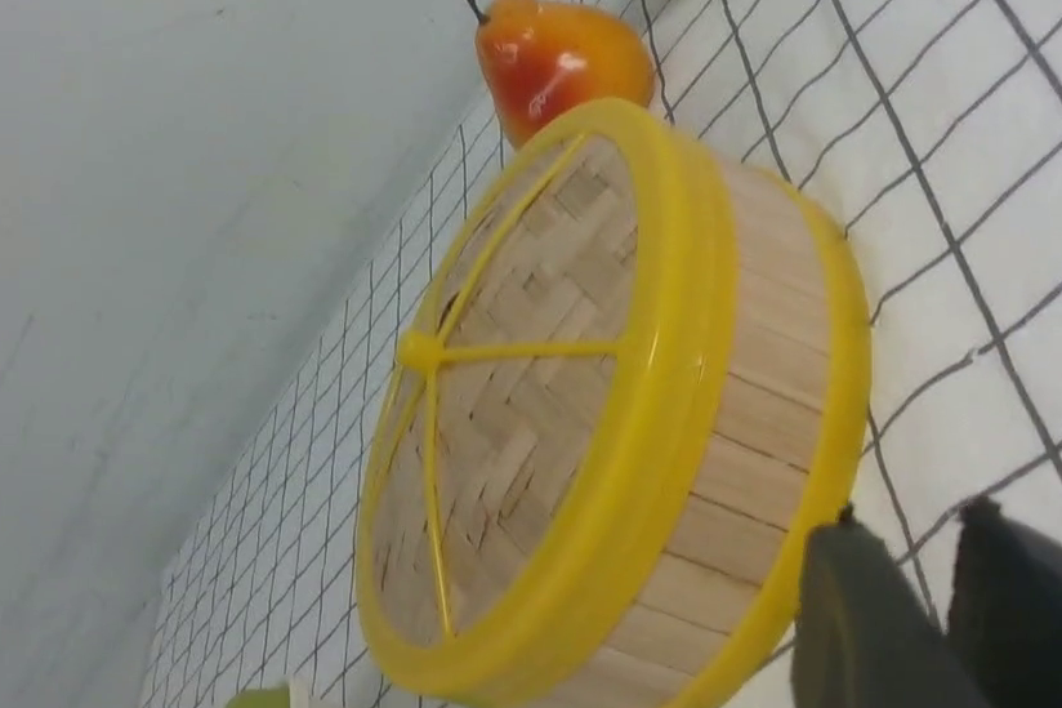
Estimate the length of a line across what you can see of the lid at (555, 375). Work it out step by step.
Physical size ≈ 20.5 cm
Edge pixels: (464, 701), (631, 104)
Size in pixels = sqrt((631 - 464)^2 + (701 - 104)^2) = 620 px
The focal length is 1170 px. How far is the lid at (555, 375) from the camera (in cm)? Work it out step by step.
Depth = focal length * physical size / size in pixels = 1170 * 20.5 / 620 = 38.7 cm
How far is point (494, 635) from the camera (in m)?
0.36
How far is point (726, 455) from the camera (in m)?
0.34
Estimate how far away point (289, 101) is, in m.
0.81
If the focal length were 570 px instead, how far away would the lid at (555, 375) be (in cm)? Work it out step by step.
Depth = focal length * physical size / size in pixels = 570 * 20.5 / 620 = 18.8 cm
